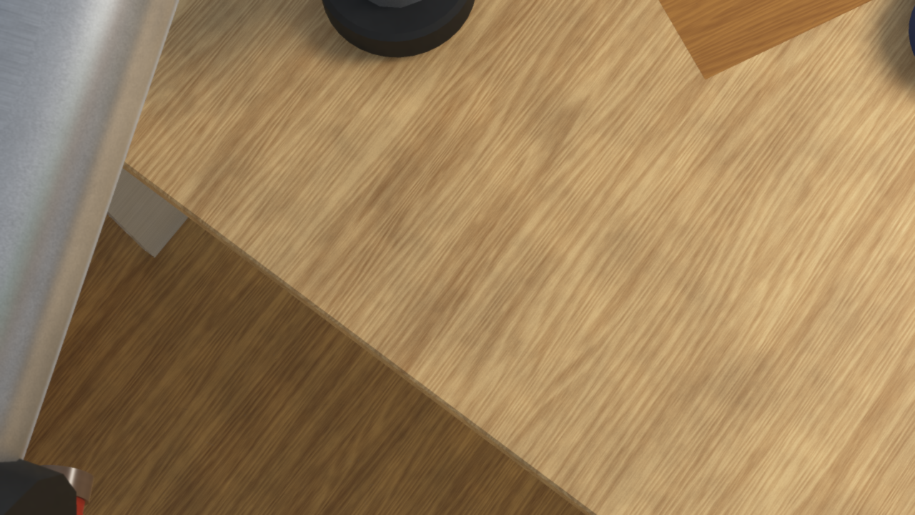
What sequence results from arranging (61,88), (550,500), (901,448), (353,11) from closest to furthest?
(61,88) → (901,448) → (353,11) → (550,500)

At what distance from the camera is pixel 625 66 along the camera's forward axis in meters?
0.926

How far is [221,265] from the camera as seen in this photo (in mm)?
1545

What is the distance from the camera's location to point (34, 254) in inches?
16.11

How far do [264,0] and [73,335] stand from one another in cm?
71.5

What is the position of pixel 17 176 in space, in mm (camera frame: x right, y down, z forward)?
(-137, -25, 404)

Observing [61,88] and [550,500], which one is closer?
[61,88]

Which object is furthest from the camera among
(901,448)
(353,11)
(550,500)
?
(550,500)

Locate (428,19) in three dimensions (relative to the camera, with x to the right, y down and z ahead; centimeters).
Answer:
(-2.0, -16.6, 90.3)

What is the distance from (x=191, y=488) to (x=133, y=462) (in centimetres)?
7.5

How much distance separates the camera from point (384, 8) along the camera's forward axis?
2.975 feet

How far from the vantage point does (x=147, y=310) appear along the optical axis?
5.032 ft

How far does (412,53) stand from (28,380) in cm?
55.1

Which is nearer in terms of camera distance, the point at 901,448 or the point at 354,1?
the point at 901,448

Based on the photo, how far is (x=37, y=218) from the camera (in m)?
0.408

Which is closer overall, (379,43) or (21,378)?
(21,378)

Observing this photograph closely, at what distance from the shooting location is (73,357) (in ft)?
4.995

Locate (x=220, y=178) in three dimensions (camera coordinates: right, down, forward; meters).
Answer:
(-0.167, -0.056, 0.916)

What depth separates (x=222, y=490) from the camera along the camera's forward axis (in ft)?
4.841

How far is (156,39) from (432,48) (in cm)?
50.6

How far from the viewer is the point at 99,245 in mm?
1557

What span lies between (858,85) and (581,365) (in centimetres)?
28.3

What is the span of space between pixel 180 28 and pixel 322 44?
0.346 ft
